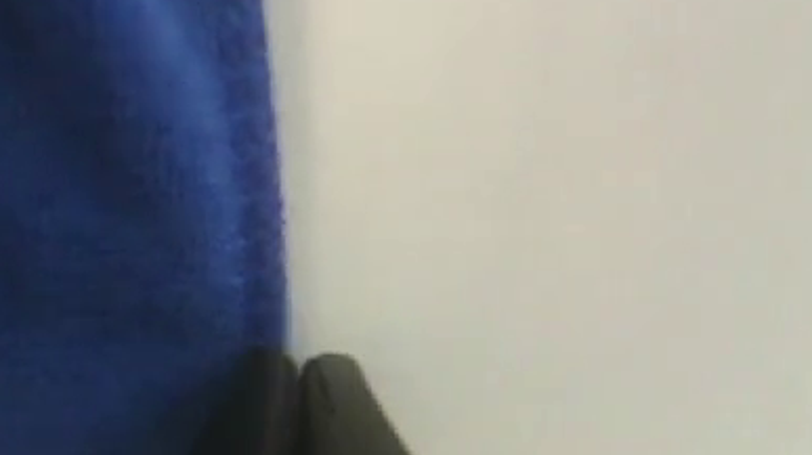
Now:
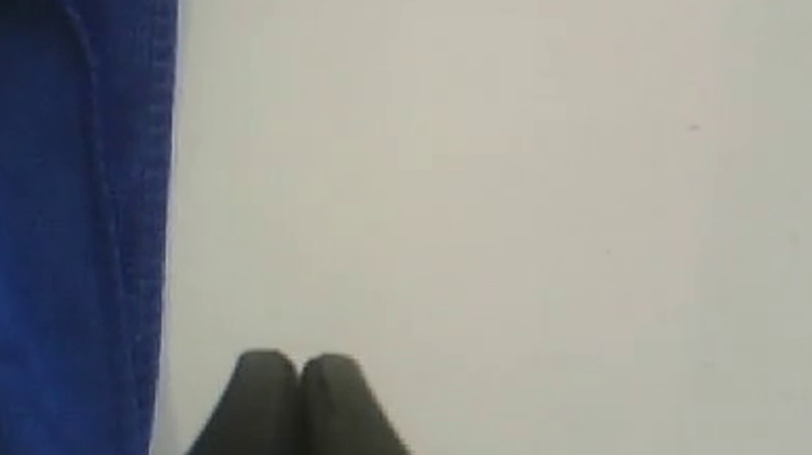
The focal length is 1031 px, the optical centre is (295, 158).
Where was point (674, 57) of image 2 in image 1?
out of view
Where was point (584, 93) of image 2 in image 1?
out of view
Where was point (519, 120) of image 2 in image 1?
out of view
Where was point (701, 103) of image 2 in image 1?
out of view
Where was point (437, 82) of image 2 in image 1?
out of view
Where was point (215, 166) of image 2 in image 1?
out of view
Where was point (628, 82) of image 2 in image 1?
out of view
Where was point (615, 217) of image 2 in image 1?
out of view
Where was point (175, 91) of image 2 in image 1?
out of view
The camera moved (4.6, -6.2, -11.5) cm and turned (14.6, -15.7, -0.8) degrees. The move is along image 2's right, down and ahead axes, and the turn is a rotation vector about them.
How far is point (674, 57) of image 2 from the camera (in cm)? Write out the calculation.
Same point in image 1: out of view, so can't triangulate
Estimated depth ~ 20.6 cm
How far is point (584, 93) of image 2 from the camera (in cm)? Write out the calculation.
Same point in image 1: out of view, so can't triangulate
Estimated depth ~ 20.9 cm
